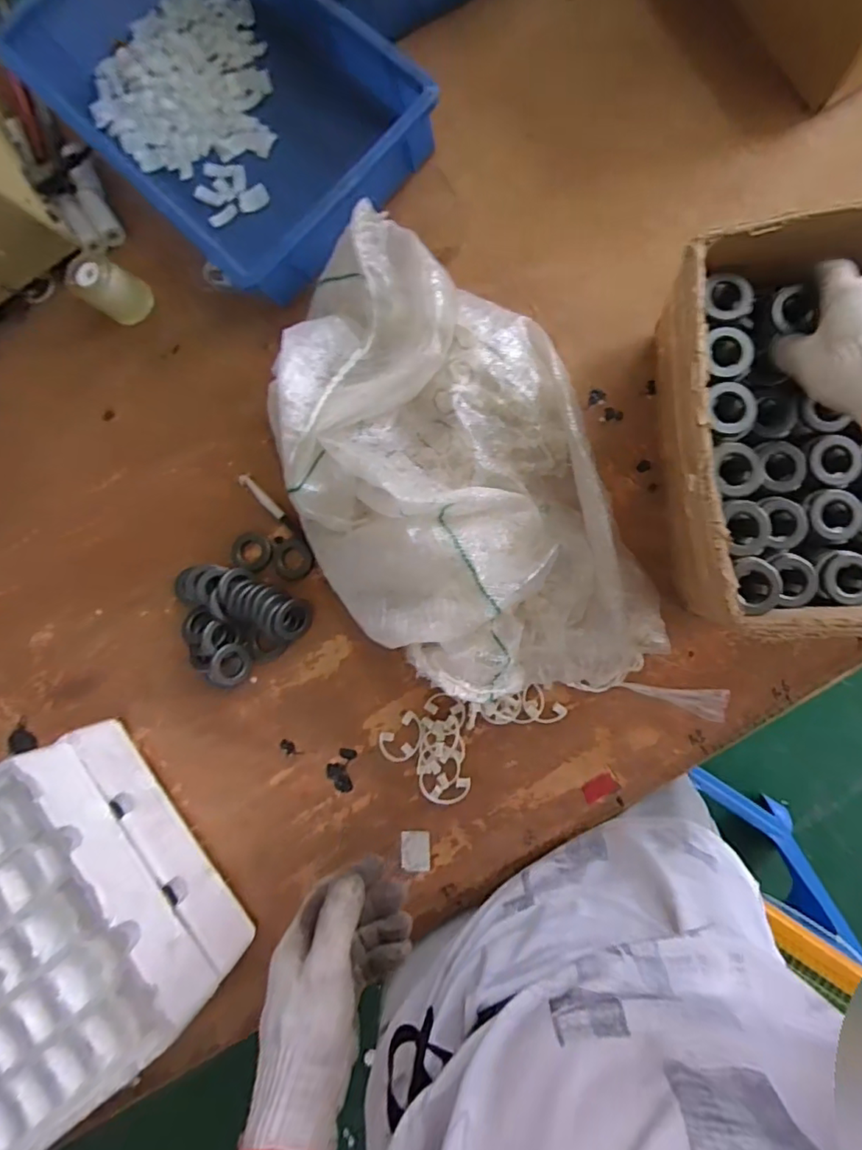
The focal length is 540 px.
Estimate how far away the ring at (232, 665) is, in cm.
58.8
